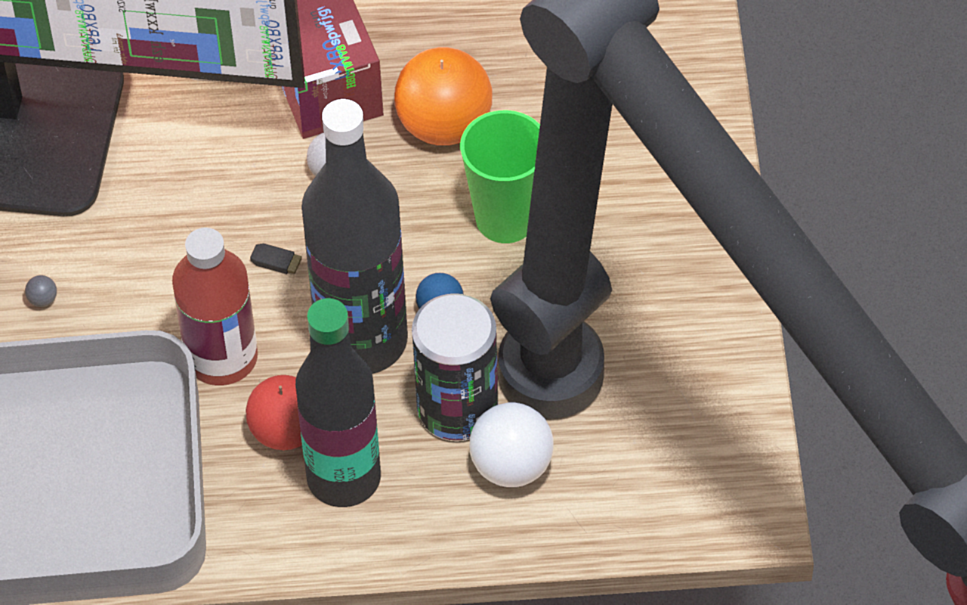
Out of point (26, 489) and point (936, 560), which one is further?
point (26, 489)

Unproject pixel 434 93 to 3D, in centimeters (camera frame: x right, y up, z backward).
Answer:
(-4.1, 17.5, -277.8)

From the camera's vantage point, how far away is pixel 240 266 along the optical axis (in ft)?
8.612

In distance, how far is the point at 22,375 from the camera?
271.0 centimetres

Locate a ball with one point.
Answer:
[41, 290]

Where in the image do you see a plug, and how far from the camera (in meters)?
[275,259], 2.763 meters

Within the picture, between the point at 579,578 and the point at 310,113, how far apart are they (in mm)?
487

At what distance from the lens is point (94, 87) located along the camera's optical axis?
2865mm

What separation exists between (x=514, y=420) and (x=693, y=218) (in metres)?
0.291

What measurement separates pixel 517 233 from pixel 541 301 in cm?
21.0

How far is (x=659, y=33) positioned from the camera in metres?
2.900

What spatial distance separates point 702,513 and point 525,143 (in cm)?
34.8

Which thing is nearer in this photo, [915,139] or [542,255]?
[542,255]

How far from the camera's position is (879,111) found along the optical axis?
13.206 feet

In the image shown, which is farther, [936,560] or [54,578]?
[54,578]

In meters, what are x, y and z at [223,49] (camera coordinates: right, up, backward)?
(-0.212, 0.207, -2.713)

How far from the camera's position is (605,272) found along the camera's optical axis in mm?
2593

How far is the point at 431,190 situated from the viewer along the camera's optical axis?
2810mm

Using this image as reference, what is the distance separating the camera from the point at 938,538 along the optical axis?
7.410 ft
